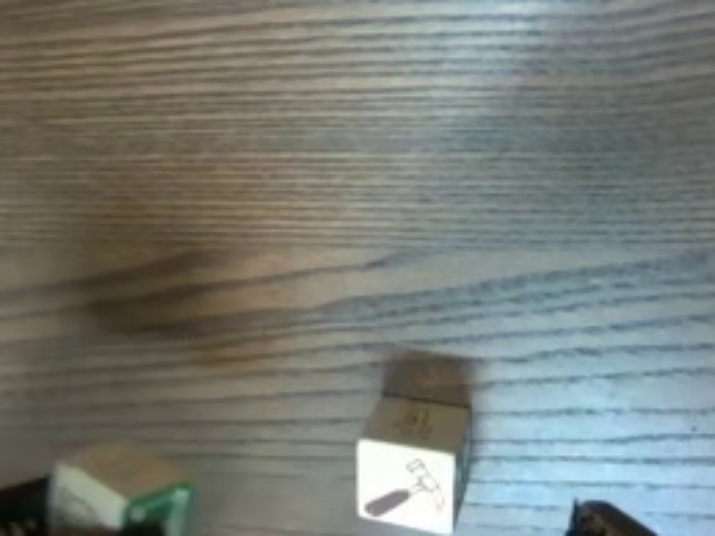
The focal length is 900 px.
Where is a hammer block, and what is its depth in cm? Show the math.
Pixel: (412, 448)
Endpoints: (400, 523), (421, 401)
Apparent size = √((421 - 400)² + (523 - 401)²) = 124 px
Actual size ≈ 3.9 cm
Distance from the camera = focal length × actual size / apparent size = 900 × 3.9 / 124 = 28.3 cm
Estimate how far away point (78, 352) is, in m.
0.348
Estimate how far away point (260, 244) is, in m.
0.303
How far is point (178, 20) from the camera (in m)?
0.289
